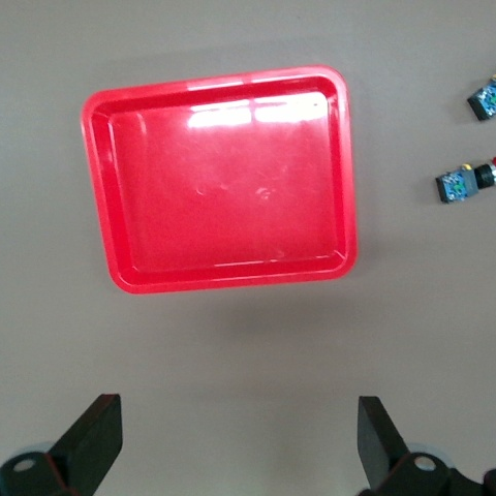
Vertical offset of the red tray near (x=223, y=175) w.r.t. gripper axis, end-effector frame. up: 13.2 cm
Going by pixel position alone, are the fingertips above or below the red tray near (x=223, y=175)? below
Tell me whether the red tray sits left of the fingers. yes
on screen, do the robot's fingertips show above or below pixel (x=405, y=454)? above
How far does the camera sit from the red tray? 53.2 cm
